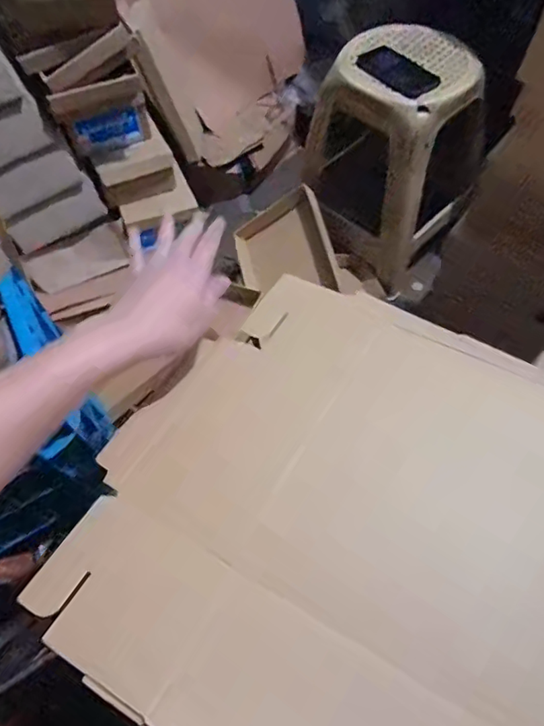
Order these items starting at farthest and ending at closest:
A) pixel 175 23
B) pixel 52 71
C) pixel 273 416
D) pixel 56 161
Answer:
pixel 175 23, pixel 56 161, pixel 52 71, pixel 273 416

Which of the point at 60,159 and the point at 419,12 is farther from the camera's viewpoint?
the point at 419,12

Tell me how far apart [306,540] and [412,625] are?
166 millimetres

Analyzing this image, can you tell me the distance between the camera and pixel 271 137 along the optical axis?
1395 millimetres

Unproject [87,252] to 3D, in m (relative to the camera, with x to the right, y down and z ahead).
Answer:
(-0.438, -0.261, 1.261)

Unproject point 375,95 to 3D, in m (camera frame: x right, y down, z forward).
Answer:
(0.198, -0.510, 1.006)

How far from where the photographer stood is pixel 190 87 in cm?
135.0

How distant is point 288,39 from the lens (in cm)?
140.7

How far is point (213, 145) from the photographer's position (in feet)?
4.610

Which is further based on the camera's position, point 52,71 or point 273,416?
point 52,71

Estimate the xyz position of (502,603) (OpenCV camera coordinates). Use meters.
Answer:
(0.244, 0.253, 0.562)

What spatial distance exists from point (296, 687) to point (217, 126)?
128.9 centimetres

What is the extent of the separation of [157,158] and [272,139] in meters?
0.385

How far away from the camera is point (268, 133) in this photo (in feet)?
4.556

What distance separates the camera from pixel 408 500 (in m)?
0.683

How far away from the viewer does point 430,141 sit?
3.174 feet

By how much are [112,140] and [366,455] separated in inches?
33.01

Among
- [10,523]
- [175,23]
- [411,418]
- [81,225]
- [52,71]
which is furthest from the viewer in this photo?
[175,23]

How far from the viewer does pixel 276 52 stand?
56.13 inches

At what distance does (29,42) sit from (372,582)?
98.6 centimetres

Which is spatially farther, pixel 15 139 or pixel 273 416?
pixel 15 139

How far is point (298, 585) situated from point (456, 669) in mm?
209

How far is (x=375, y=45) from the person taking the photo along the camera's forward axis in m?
1.037
